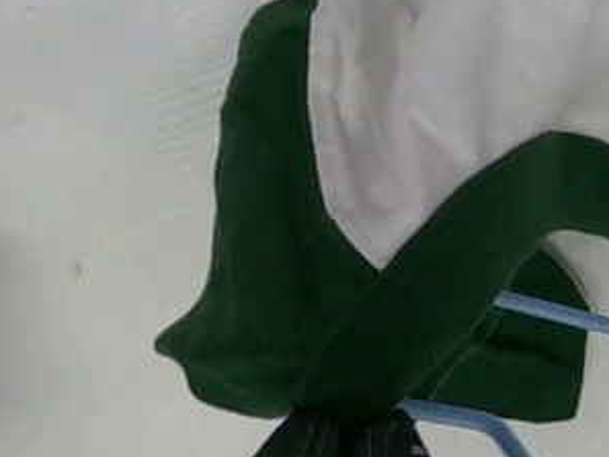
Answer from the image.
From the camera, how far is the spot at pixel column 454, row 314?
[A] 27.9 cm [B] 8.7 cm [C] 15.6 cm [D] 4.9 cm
C
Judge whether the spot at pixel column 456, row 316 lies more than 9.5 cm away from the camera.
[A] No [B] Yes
B
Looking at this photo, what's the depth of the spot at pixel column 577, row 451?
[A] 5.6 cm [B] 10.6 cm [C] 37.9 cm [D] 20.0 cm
C
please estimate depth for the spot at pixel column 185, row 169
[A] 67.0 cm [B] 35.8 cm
B
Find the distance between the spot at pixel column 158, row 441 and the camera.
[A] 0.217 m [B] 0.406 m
B
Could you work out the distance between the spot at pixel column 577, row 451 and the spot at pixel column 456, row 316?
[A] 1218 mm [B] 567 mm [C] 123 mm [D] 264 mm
D
